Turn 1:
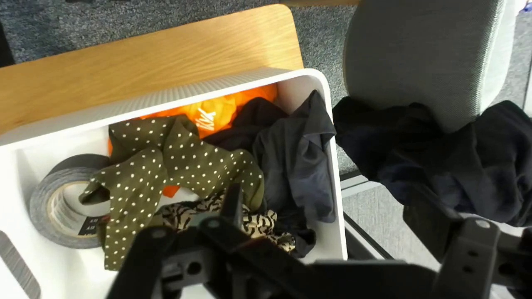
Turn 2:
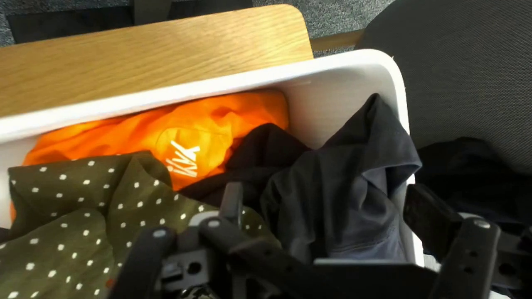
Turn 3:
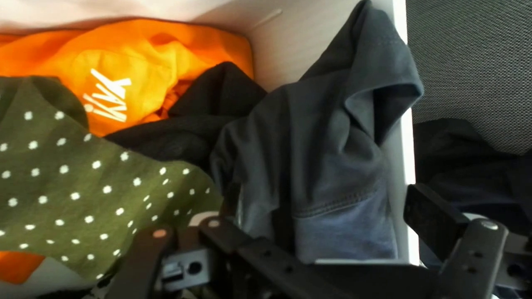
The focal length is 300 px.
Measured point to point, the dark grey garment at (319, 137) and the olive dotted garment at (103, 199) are 11.2 cm apart.
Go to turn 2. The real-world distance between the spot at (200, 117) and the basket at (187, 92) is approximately 11.6 cm.
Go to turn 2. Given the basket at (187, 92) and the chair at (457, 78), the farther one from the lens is the chair.
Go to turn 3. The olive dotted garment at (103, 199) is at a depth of 15.5 cm.
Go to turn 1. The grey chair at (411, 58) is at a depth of 51.6 cm.
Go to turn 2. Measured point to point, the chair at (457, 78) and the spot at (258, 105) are 28.4 cm apart.
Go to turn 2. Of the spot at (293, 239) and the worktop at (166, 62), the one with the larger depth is the worktop at (166, 62).
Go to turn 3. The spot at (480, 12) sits 32.3 cm from the camera.
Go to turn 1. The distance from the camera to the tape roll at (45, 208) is 35.6 cm.
